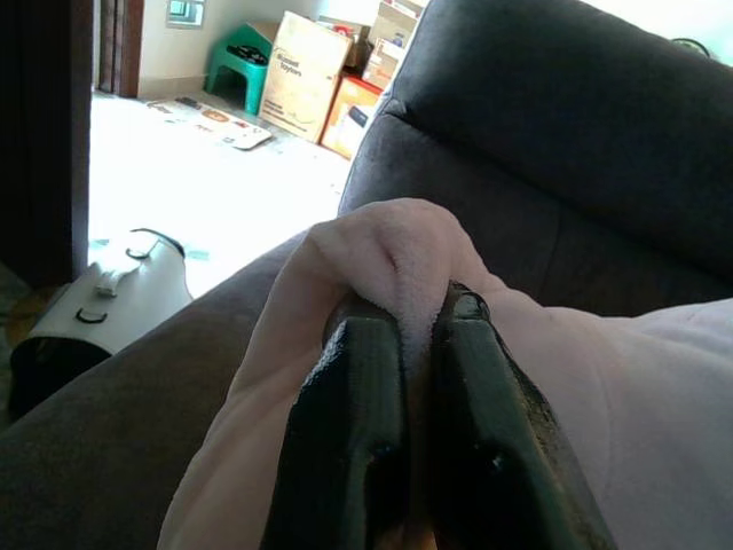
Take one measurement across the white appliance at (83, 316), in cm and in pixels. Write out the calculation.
True span ≈ 39.3 cm
Endpoints: (10, 367), (183, 249)
Span in pixels = √((183 − 10)² + (367 − 249)²) = 209 px
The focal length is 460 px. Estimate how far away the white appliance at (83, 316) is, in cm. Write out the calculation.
Distance from the camera = focal length × true span / span in pixels = 460 × 39.3 / 209 = 86.5 cm
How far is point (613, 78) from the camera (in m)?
0.508
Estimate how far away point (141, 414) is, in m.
0.316
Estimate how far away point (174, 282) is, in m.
0.952
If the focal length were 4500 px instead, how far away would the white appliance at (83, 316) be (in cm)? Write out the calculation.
Distance from the camera = focal length × true span / span in pixels = 4500 × 39.3 / 209 = 846.2 cm
